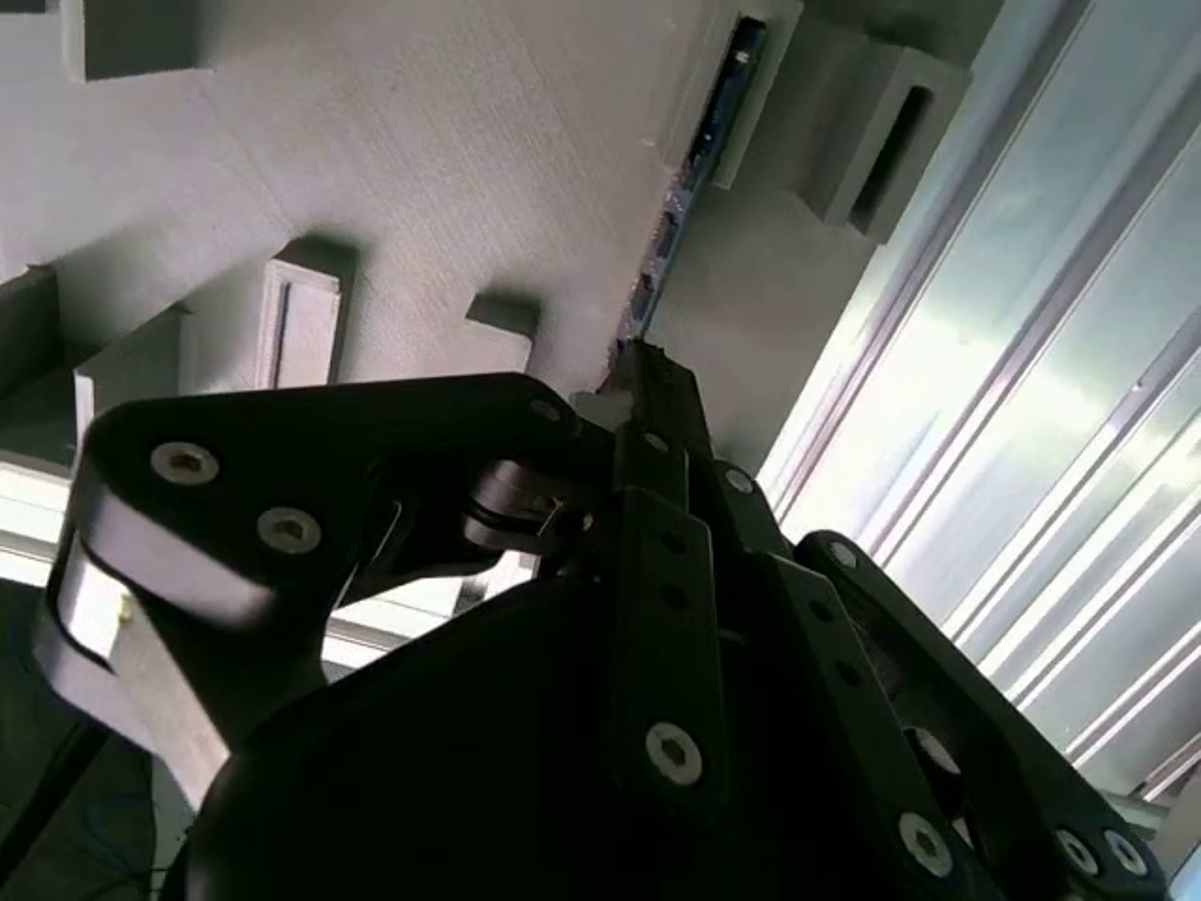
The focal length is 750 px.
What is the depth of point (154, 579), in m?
0.07
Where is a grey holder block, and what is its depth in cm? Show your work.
Location: (310, 273)
Opposite edges: (263, 310), (343, 318)
Span in the image = sqrt((343 - 263)^2 + (318 - 310)^2) = 80 px
True span ≈ 1.9 cm
Depth = focal length * true span / span in the image = 750 * 1.9 / 80 = 17.8 cm
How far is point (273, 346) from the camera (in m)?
0.18
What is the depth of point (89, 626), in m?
0.08
